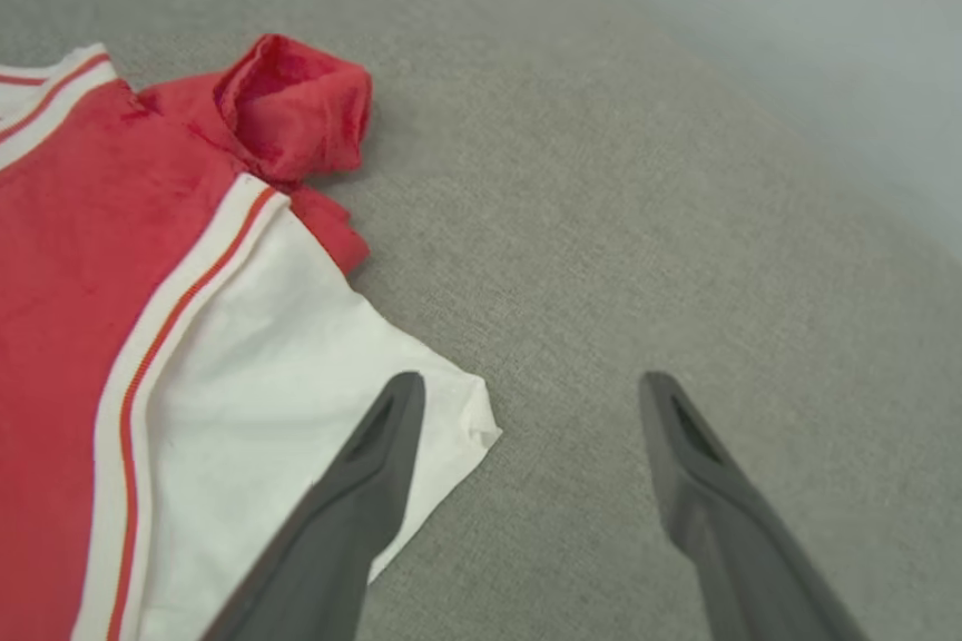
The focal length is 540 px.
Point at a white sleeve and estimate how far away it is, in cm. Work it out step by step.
Pixel: (291, 353)
Edge pixels: (143, 605), (390, 324)
Size in pixels = √((390 - 143)² + (605 - 324)²) = 374 px
Actual size ≈ 12.2 cm
Distance from the camera = focal length · actual size / size in pixels = 540 · 12.2 / 374 = 17.6 cm
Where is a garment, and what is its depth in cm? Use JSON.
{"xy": [108, 358], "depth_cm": 17.1}
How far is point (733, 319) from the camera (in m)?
0.258
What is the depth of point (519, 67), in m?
0.265
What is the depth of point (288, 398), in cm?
18.9
